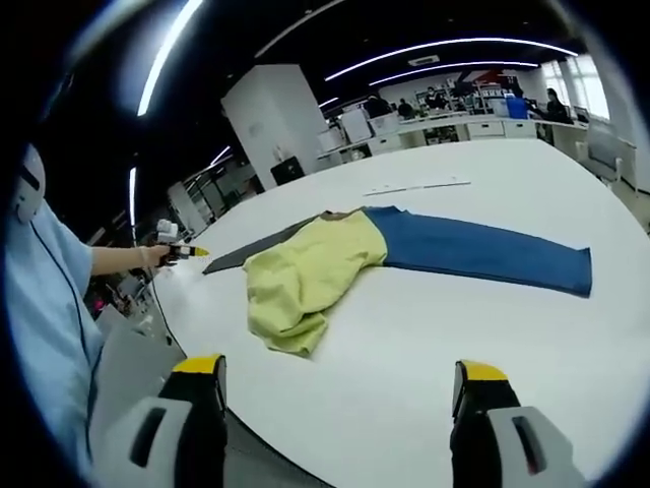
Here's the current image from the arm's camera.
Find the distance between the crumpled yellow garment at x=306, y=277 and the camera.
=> Approx. 32.5 centimetres
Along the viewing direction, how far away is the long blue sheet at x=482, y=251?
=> Approx. 23.6 centimetres
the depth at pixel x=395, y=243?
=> Approx. 32.5 centimetres
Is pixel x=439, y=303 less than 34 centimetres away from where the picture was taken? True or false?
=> True
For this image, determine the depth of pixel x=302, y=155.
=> Approx. 260.7 centimetres
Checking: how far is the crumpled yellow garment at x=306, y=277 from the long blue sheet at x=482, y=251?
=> Approx. 25.9 centimetres
